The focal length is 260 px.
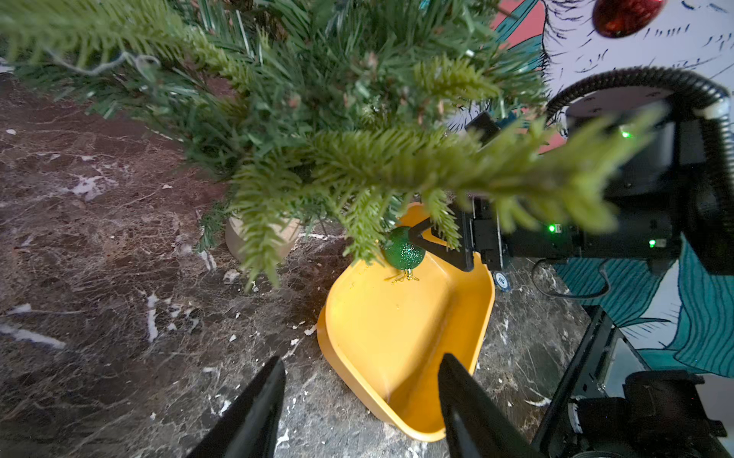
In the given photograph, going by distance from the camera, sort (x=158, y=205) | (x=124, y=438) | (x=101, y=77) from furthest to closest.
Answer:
(x=158, y=205) → (x=124, y=438) → (x=101, y=77)

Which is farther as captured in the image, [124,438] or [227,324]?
[227,324]

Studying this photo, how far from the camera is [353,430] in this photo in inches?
9.97

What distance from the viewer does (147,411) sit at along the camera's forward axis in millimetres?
199

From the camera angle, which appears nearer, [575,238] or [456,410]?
[456,410]

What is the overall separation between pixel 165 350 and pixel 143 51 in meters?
0.226

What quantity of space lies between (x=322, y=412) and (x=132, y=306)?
7.65 inches

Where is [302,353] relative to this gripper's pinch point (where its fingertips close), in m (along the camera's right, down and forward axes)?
(-0.060, 0.077, 0.171)

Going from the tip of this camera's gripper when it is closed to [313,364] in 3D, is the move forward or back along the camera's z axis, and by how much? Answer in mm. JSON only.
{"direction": "forward", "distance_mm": 171}

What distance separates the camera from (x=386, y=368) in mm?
292

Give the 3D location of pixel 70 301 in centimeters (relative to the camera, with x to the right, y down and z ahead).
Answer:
(-23.7, 6.1, 21.0)

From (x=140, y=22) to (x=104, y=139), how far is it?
0.948 ft

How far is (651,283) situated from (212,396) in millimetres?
759

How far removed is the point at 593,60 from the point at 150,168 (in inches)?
30.36

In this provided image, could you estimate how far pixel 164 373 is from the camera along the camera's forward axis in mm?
214

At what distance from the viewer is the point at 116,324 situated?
21.5cm

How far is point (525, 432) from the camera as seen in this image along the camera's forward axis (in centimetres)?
33.7

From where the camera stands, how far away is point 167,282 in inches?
9.65

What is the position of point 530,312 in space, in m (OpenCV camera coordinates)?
(0.307, 0.152, 0.462)

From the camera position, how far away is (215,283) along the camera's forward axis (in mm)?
263

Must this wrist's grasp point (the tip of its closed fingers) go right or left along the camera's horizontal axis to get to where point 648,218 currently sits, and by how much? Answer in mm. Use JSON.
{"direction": "right", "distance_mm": 193}

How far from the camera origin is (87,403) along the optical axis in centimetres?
18.8

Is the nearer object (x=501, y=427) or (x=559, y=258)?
(x=501, y=427)

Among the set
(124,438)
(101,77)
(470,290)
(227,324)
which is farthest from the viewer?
(470,290)

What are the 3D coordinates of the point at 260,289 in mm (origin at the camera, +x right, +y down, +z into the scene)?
(-109, 69, 279)

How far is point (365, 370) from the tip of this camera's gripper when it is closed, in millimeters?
210
